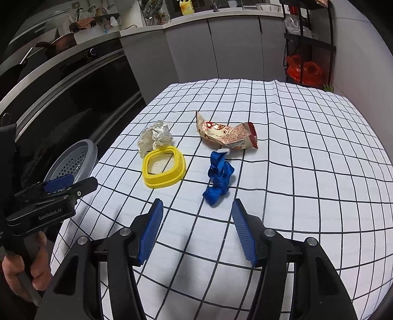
d(the crumpled white paper at (155, 137), the grey perforated basket at (74, 158)): 37.8 cm
camera range to the grey perforated basket at (74, 158): 38.4 cm
the crumpled blue strip at (218, 179) / the spot at (290, 219) distance: 10.0 cm
